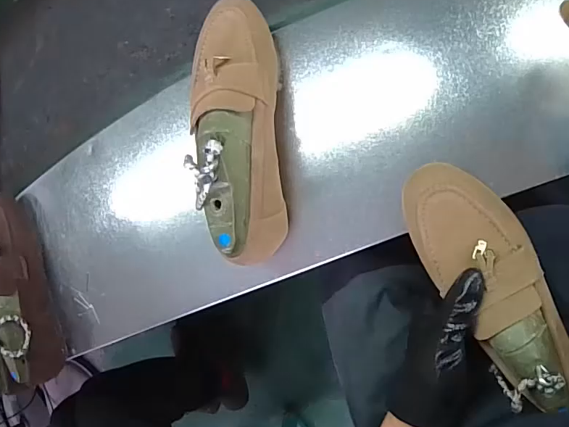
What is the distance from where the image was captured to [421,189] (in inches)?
13.19

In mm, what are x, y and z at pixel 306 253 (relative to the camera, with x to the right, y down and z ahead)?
(20, 35, 403)

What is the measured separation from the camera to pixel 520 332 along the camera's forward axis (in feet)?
0.96

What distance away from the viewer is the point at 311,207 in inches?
15.68

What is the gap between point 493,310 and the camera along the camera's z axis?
0.30 metres

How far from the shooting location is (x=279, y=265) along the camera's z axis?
1.356 ft

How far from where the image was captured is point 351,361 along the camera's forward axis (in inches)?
16.91

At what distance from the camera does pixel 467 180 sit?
32.9 centimetres

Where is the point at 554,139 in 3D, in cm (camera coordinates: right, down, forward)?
(22.4, -6.6, 32.4)

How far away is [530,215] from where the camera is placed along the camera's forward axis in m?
0.37

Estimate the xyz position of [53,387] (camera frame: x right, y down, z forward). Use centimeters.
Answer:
(-88.6, 58.2, 137.9)

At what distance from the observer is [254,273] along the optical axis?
16.67 inches
